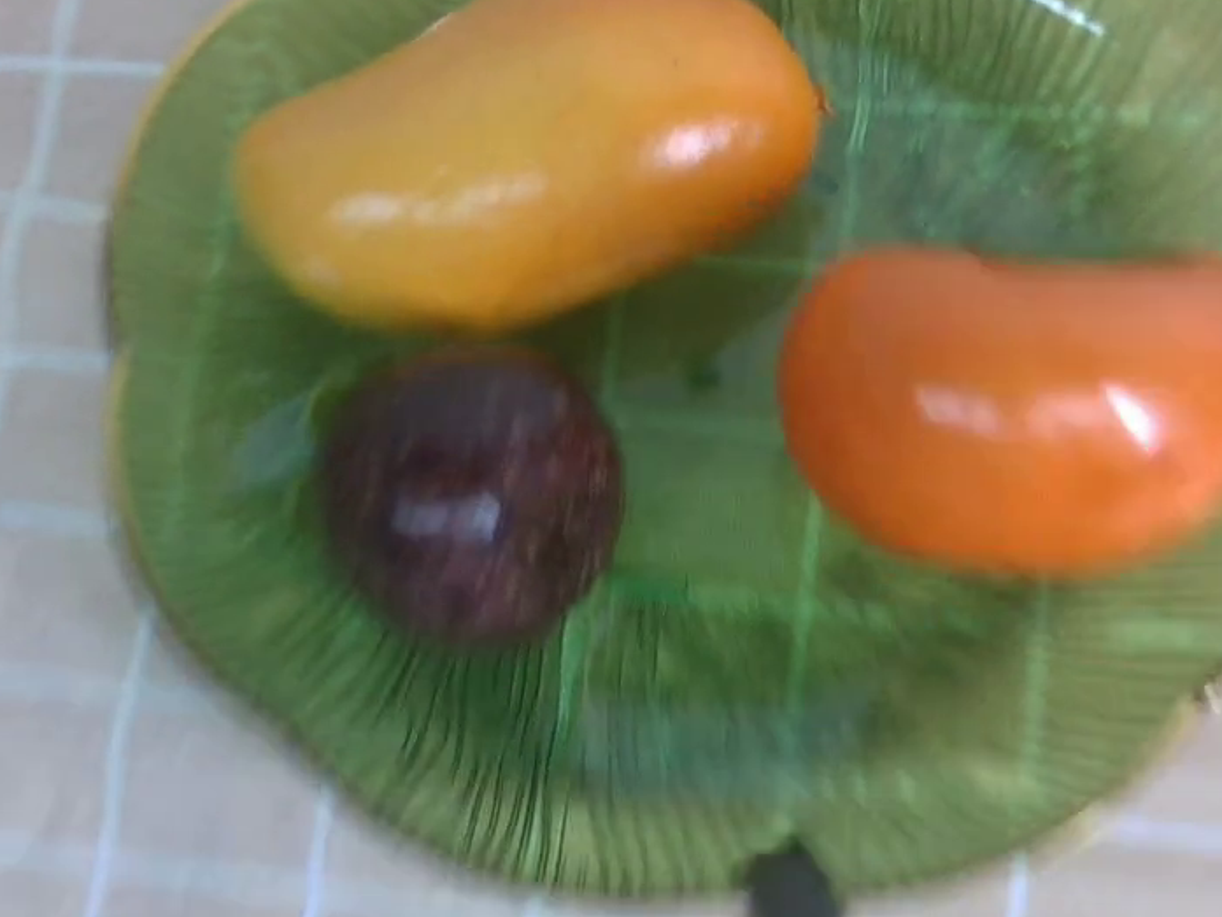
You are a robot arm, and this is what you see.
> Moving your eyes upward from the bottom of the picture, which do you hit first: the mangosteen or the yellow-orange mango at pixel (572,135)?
The mangosteen.
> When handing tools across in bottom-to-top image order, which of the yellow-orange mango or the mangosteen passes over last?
The yellow-orange mango.
